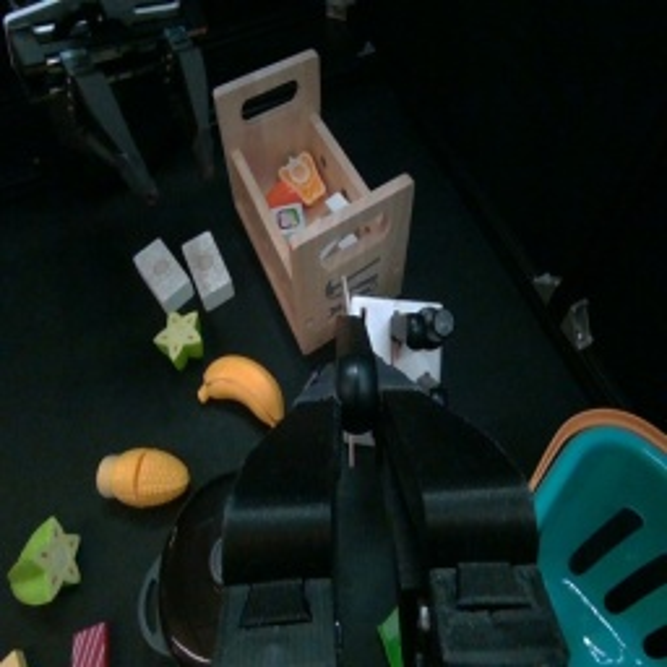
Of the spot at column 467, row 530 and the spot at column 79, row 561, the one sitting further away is the spot at column 79, row 561.
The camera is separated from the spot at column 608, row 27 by 12.7 inches.
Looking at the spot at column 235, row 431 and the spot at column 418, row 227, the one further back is the spot at column 418, row 227.
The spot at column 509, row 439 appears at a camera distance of 15.7 inches.
